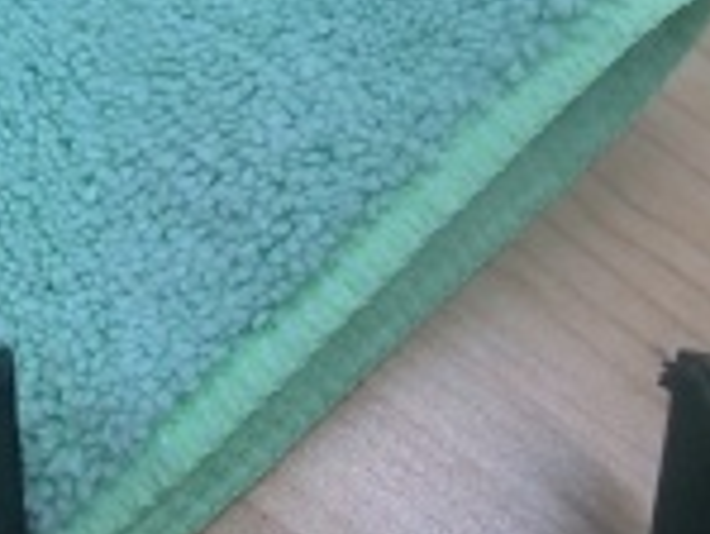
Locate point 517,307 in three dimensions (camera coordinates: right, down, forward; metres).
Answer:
(0.019, 0.005, 0.126)

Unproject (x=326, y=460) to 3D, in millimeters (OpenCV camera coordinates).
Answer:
(-3, 22, 115)

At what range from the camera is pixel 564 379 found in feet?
0.400

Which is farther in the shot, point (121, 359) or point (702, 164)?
point (702, 164)

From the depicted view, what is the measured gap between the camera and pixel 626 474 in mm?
116

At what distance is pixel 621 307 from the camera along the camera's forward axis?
0.416 ft

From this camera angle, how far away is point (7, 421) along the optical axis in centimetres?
8.1

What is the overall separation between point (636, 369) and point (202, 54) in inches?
2.39

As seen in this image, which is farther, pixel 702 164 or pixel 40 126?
pixel 702 164

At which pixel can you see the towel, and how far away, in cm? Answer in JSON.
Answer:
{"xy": [30, 97], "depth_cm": 10.4}

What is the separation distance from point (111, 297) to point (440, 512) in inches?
1.73

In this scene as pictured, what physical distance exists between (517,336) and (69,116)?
0.057 m

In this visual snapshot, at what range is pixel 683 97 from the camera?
0.143 meters

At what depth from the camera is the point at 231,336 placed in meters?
0.092

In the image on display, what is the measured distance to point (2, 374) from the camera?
0.082 meters

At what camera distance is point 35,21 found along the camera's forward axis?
110 millimetres

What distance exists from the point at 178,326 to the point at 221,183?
0.048 feet
